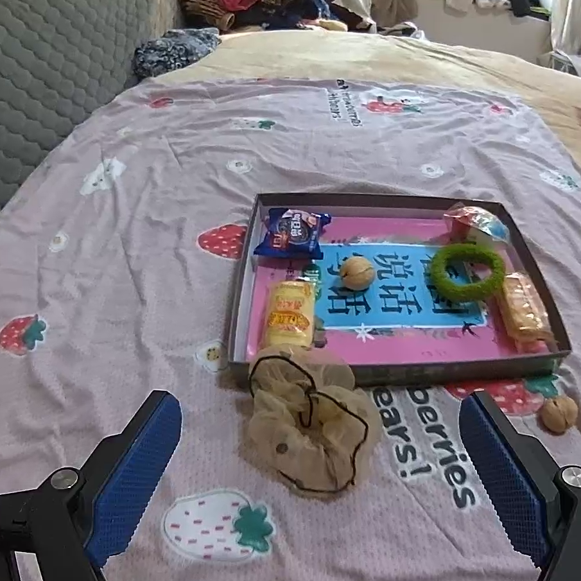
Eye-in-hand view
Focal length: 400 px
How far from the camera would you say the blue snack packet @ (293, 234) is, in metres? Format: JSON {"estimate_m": 0.409}
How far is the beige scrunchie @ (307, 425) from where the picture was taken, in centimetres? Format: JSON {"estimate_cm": 27.1}
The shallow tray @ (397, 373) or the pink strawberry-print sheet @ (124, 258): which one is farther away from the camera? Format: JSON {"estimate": "pink strawberry-print sheet"}
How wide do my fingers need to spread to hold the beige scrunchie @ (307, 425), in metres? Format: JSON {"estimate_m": 0.090}
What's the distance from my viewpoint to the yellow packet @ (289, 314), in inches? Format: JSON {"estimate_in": 13.0}
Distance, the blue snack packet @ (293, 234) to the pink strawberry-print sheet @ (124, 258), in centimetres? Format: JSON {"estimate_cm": 19.4}
